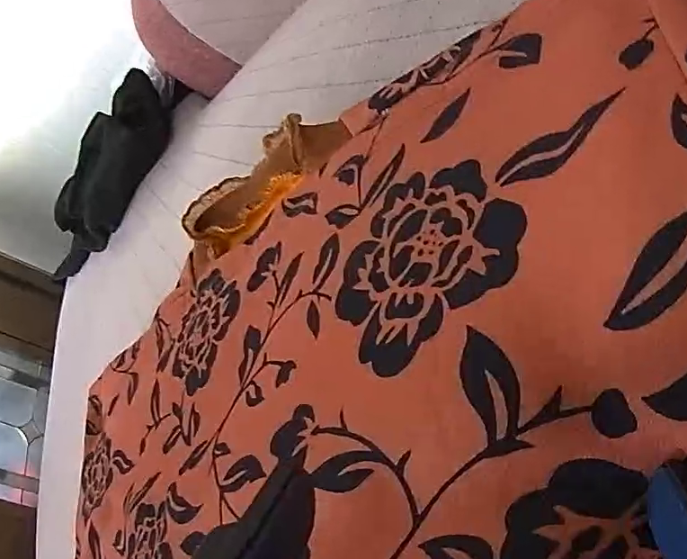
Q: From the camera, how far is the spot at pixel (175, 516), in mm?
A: 248 mm
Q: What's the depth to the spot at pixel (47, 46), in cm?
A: 94.5 cm
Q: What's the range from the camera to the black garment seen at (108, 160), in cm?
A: 70.2 cm
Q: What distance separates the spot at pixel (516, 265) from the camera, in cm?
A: 14.4 cm
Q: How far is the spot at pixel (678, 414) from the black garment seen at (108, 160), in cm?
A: 74.9 cm
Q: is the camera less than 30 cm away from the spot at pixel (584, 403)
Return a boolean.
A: True
